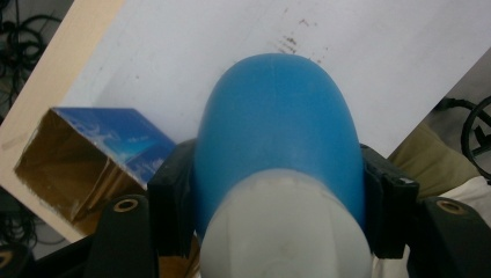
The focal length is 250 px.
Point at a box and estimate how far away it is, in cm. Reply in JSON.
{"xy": [86, 153], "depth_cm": 40.5}
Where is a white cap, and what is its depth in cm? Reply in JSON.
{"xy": [284, 232], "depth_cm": 5.5}
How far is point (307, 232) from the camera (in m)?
0.055
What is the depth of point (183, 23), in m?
0.418
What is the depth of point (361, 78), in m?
0.397
